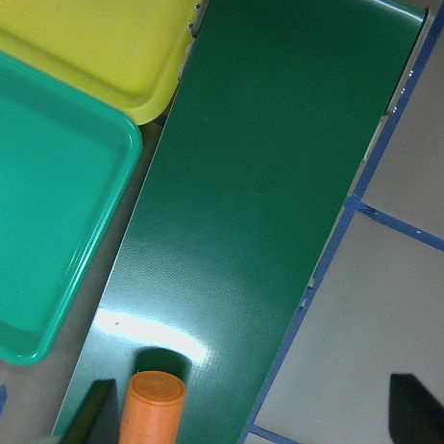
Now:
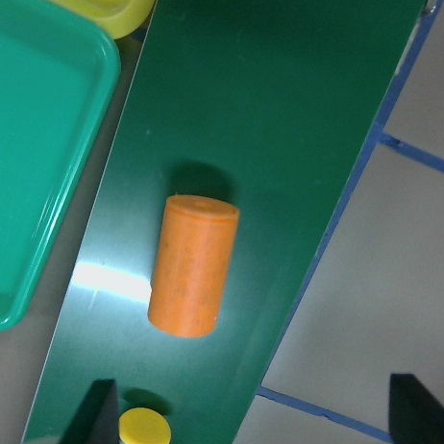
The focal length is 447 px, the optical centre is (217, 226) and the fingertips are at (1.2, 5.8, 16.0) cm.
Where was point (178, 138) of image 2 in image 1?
[188, 207]
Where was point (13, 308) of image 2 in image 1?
[40, 346]
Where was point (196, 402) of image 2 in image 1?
[194, 429]
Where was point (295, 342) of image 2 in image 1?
[284, 384]
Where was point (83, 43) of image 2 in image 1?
[112, 128]
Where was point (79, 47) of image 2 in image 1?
[109, 131]
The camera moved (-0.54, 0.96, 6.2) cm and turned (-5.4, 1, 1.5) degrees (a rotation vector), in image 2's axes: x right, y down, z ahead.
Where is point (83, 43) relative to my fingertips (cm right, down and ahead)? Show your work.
In image 1: (112, 128)
Lens distortion: small
Corrected for the turn = (112, 128) rotated by (5.4, -1, -1.5) degrees = (98, 85)
Parallax in y = 85 - 43 = 42 px
Pixels from centre = 85 - 226 = -141 px
Depth = (focal length * move down - pixels from centre * move ahead) / parallax = (447 * 0.96 - (-141) * 6.2) / 42 = (429.12 - (-874.2)) / 42 = 1303.32 / 42 = 31.0 cm
Right of the camera = (x - centre x) * depth / focal length = (83 - 217) * 31.0 / 447 = -9.3 cm
Down from the camera = (y - centre y) * depth / focal length = (43 - 226) * 31.0 / 447 = -12.7 cm
From the fingertips = (right, down, depth) - fingertips = (-9.3, -12.7, 31.0) - (1.2, 5.8, 16.0) = (-10.5, -18.5, 15.0) cm
Would closing now pinch that exact spot? no
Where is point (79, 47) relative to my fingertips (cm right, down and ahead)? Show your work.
In image 1: (109, 131)
Lens distortion: small
Corrected for the turn = (109, 131) rotated by (5.4, -1, -1.5) degrees = (95, 88)
Parallax in y = 88 - 47 = 41 px
Pixels from centre = 88 - 226 = -138 px
Depth = (focal length * move down - pixels from centre * move ahead) / parallax = (447 * 0.96 - (-138) * 6.2) / 41 = (429.12 - (-855.6)) / 41 = 1284.72 / 41 = 31.3 cm
Right of the camera = (x - centre x) * depth / focal length = (79 - 217) * 31.3 / 447 = -9.7 cm
Down from the camera = (y - centre y) * depth / focal length = (47 - 226) * 31.3 / 447 = -12.5 cm
From the fingertips = (right, down, depth) - fingertips = (-9.7, -12.5, 31.3) - (1.2, 5.8, 16.0) = (-10.9, -18.3, 15.3) cm
Would closing now pinch that exact spot? no
